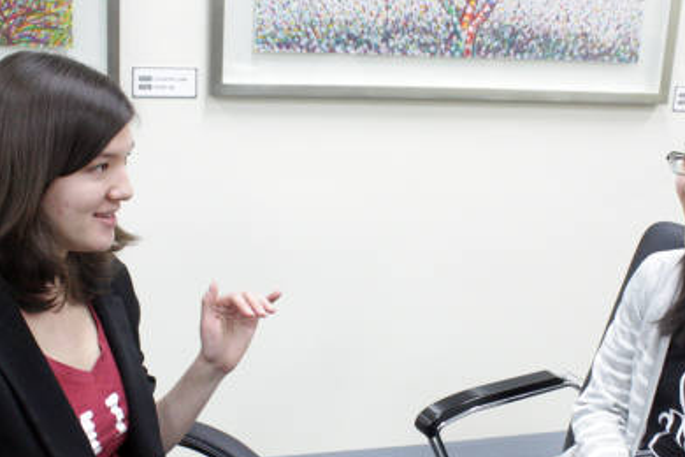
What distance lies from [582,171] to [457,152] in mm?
435

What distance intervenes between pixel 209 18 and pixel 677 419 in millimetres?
1546

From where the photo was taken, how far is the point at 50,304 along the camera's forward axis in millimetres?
1357

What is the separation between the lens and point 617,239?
306cm

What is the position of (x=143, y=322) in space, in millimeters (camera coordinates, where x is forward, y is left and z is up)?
(2667, 566, -268)

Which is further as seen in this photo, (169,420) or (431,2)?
(431,2)

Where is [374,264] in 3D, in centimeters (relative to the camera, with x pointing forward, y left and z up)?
(283, -10, -11)

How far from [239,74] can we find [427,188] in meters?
0.66

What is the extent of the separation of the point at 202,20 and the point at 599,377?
140cm

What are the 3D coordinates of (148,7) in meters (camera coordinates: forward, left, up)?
(2.45, 0.50, 0.56)

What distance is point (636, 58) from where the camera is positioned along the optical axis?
289cm

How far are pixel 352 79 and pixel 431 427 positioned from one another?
1174 mm

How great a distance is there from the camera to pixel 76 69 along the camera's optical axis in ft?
4.33

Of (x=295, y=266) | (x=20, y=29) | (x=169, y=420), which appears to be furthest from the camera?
(x=295, y=266)

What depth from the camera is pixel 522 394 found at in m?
1.94

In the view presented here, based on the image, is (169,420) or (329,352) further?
(329,352)

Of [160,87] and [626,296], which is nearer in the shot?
[626,296]

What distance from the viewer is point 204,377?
5.29 ft

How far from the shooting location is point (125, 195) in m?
1.39

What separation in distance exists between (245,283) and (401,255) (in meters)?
0.48

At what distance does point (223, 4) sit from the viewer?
8.11ft

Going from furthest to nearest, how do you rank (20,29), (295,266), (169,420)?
(295,266)
(20,29)
(169,420)

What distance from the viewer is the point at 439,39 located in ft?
8.82
